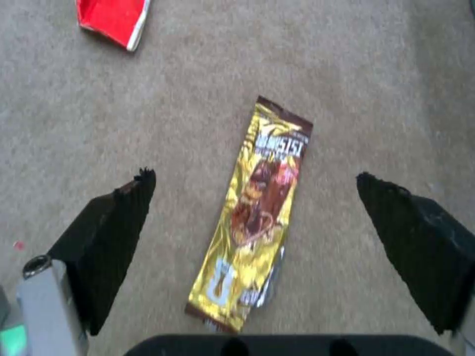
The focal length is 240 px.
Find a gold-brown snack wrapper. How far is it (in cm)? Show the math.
Location: (249, 236)
Edge pixels: (223, 207), (287, 229)
Apparent span = √((287 - 223)² + (229 - 207)²) = 68 px
True span ≈ 7.0 cm
Depth = focal length × true span / apparent span = 240 × 7.0 / 68 = 24.7 cm
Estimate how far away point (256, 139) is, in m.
0.30
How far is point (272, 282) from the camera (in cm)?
23.6
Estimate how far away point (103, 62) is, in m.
0.34
